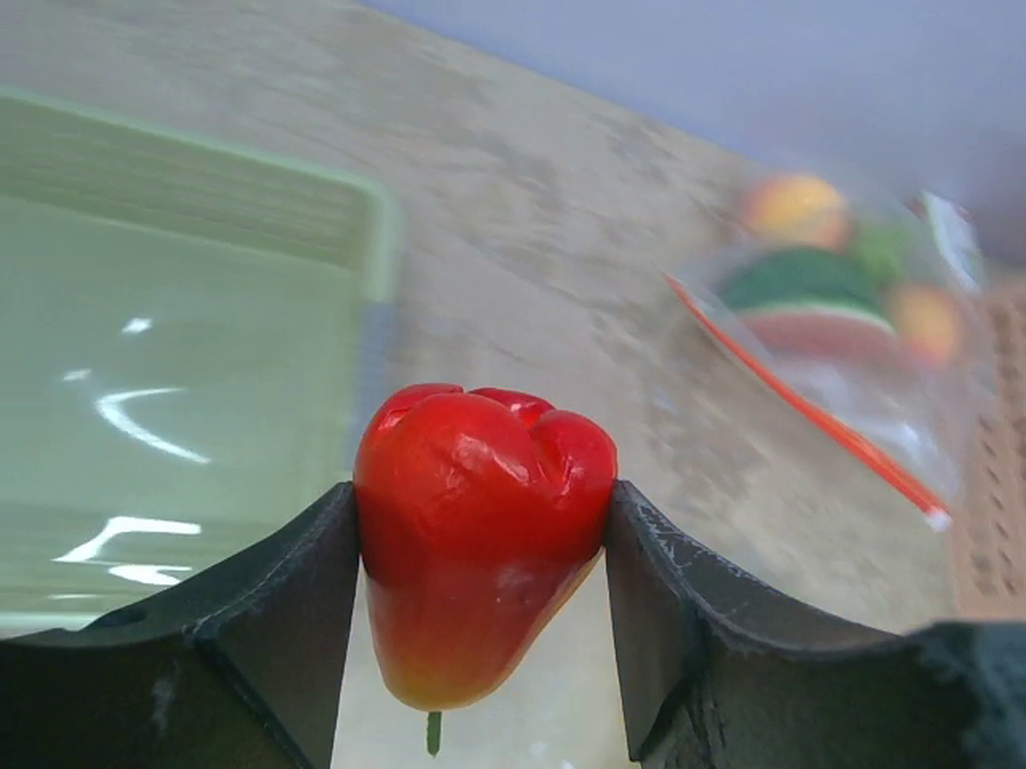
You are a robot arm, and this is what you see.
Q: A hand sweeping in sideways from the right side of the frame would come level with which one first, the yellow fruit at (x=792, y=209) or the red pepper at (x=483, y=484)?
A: the yellow fruit
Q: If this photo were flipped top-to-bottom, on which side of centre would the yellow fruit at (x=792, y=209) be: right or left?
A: right
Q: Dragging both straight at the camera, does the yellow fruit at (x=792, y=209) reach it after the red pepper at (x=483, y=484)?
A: yes
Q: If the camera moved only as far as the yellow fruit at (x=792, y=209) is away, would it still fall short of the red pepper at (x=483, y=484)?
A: no
